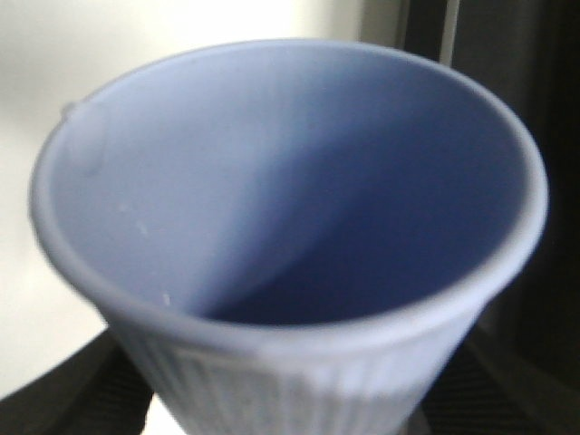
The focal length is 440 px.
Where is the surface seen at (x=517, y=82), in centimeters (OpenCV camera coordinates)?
(15.2, -8.6, 30.4)

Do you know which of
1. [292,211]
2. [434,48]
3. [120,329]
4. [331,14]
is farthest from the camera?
[331,14]

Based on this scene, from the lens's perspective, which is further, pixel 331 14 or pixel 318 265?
pixel 331 14

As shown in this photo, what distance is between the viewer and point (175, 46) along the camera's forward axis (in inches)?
13.54

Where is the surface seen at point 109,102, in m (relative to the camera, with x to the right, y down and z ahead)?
(-0.038, -0.022, 0.092)

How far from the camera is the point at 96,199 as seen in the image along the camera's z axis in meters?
0.09

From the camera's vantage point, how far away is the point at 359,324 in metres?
0.05

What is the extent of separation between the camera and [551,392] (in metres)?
0.07

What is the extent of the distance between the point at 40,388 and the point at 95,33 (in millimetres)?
338

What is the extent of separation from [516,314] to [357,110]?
0.874 ft

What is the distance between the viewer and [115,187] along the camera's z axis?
95mm

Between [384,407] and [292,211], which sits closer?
[384,407]

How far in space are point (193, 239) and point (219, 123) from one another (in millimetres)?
33

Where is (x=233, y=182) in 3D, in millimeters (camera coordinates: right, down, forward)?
(-17, -7, 126)

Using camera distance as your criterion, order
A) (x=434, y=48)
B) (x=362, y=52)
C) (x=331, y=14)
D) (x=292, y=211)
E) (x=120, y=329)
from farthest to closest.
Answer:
(x=331, y=14) → (x=434, y=48) → (x=292, y=211) → (x=362, y=52) → (x=120, y=329)

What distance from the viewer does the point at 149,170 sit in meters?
0.10

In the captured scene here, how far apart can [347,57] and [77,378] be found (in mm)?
92

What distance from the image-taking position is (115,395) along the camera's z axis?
89 mm

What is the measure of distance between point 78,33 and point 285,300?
308 millimetres

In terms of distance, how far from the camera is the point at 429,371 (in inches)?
2.99

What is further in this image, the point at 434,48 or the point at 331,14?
the point at 331,14

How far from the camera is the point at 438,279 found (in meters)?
0.11

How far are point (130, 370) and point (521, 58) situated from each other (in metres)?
0.31
